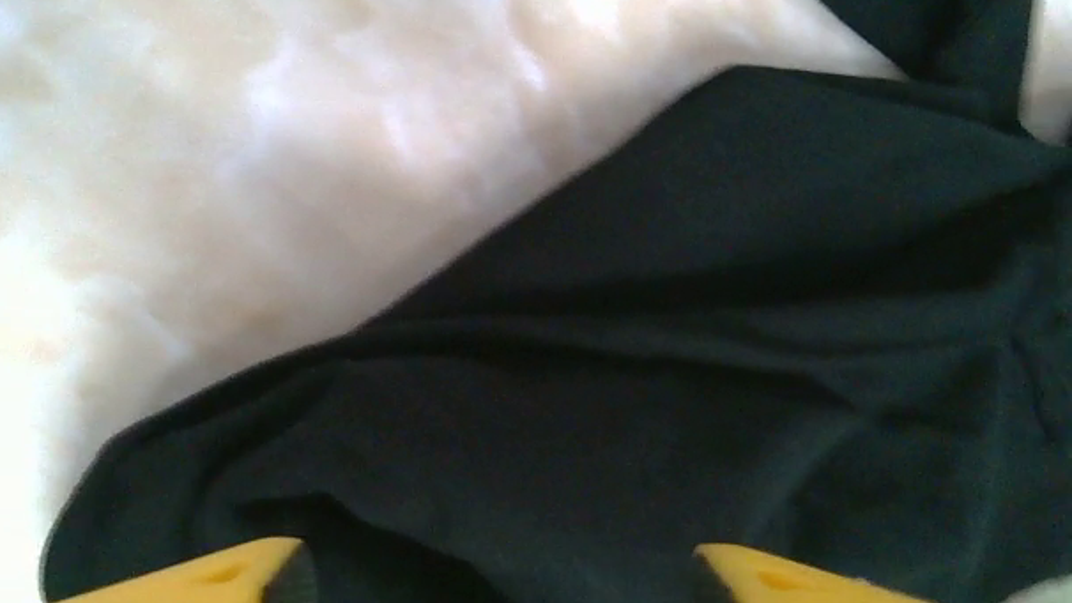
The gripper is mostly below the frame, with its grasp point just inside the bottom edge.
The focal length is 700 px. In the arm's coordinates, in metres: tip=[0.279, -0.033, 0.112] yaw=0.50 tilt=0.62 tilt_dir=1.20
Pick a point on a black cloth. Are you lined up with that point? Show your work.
Black cloth: at (779, 333)
Where the gripper would land if lowered vertically: (336, 446)
Offset right in the picture ~ 0.139 m
Offset up in the picture ~ 0.022 m
Picture right, in the arm's axes = (cos(yaw), sin(yaw)) = (cos(0.50), sin(0.50)) = (0.878, 0.479)
Picture up, in the arm's axes = (-sin(yaw), cos(yaw)) = (-0.479, 0.878)
Move = offset right * picture right + offset up * picture up = 0.139 * (0.878, 0.479) + 0.022 * (-0.479, 0.878) = (0.112, 0.086) m
Target = tip + move = (0.279, -0.033) + (0.112, 0.086) = (0.391, 0.053) m
Distance to move = sqrt(0.112**2 + 0.086**2) = 0.141 m
Lined up (within 0.02 m)? 0.141 >= 0.02, so no
